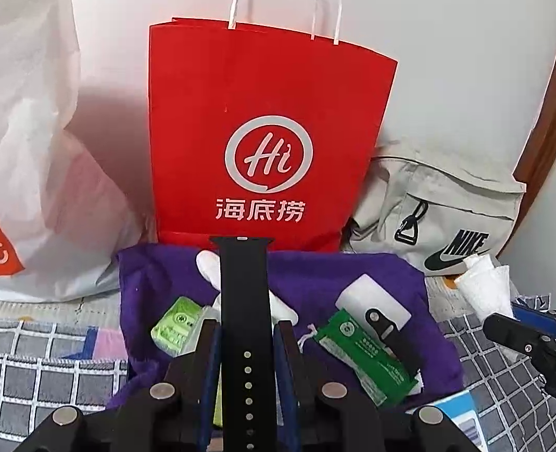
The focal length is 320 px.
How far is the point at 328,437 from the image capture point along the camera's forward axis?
0.07m

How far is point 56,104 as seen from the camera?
0.17m

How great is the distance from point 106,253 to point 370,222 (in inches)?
12.66

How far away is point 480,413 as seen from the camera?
0.28 metres

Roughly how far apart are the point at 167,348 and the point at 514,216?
0.57m

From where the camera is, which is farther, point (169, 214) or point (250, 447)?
point (169, 214)

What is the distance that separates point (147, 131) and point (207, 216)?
5.56 inches

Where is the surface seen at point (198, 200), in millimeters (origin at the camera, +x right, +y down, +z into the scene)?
(-81, -27, 323)

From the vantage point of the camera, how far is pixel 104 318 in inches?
11.52

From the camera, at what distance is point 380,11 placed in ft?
1.09

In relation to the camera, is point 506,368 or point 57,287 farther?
point 506,368

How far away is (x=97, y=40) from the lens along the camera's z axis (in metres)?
0.28

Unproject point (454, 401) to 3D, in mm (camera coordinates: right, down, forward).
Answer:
(173, 159, 236)

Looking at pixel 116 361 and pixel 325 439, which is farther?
pixel 116 361

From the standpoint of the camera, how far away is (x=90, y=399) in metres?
0.22

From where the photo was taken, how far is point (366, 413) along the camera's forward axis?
0.07 m

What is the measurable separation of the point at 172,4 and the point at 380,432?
0.39 meters
